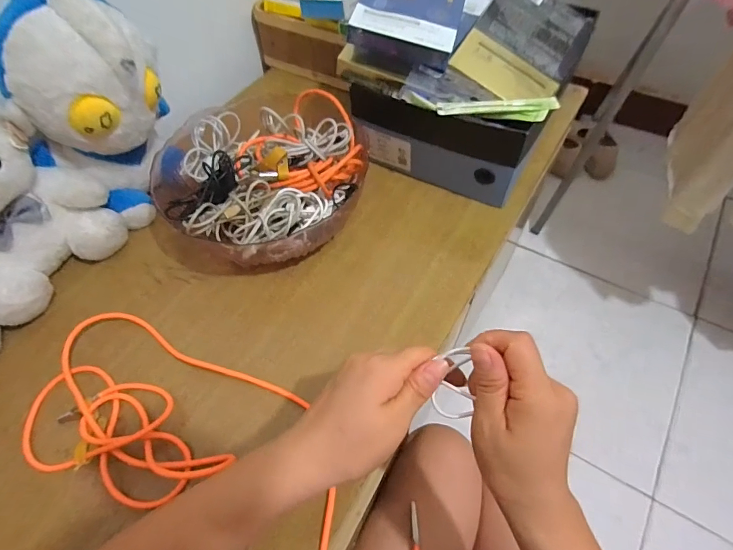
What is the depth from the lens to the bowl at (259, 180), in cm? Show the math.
Edges: (151, 179), (365, 177)
Real size across the line of sight ≈ 27.4 cm
Size in the image = sqrt((365 - 151)^2 + (179 - 177)^2) = 214 px
Focal length ≈ 400 px
Depth = focal length * real size / size in the image = 400 * 27.4 / 214 = 51.2 cm
